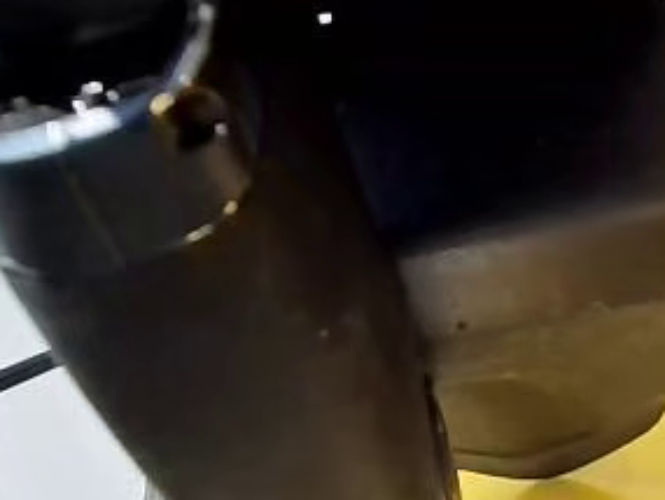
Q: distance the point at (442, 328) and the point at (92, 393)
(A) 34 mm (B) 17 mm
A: A
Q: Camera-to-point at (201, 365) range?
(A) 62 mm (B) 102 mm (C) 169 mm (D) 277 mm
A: A
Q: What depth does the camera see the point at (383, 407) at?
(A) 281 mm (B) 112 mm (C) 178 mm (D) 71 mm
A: D
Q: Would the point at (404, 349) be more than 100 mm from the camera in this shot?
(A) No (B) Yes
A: A
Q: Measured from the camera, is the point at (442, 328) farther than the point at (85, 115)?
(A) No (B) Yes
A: B
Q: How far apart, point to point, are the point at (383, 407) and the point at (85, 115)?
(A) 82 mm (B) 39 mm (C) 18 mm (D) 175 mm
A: B
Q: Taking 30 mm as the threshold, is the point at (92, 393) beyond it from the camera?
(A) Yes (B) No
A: A
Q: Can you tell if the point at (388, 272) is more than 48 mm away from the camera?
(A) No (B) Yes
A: B
